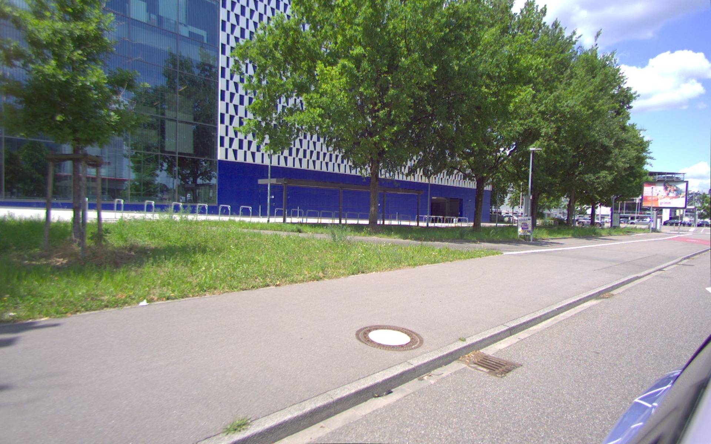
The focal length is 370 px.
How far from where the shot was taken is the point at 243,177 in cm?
2658

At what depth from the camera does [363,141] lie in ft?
54.9

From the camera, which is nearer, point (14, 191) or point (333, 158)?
point (14, 191)

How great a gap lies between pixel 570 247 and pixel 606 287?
8.65m

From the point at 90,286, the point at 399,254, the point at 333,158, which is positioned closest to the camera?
the point at 90,286

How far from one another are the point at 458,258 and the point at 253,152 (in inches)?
809

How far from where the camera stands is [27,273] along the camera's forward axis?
5.44 meters

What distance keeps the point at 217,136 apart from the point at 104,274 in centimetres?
2119

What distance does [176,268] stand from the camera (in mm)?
6035

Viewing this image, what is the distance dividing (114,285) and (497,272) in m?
7.45

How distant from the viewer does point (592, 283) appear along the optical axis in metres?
7.82

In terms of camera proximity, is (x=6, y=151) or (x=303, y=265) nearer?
(x=303, y=265)

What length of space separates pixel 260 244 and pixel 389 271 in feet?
11.6

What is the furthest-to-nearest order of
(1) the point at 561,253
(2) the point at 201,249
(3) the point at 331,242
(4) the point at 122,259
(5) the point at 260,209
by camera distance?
(5) the point at 260,209 → (1) the point at 561,253 → (3) the point at 331,242 → (2) the point at 201,249 → (4) the point at 122,259

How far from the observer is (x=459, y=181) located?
47724 mm

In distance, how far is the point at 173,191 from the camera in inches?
917

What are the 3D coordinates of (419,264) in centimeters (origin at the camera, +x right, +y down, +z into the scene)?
(167, 109, 898)

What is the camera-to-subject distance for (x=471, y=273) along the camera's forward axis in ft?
26.7

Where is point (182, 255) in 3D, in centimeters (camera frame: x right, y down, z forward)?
(-331, 72, 722)

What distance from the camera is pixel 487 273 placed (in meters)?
8.27

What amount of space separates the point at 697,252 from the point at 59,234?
2368cm

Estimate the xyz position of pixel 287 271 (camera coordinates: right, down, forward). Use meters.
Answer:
(-1.18, 0.96, 6.88)

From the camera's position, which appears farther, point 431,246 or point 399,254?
point 431,246
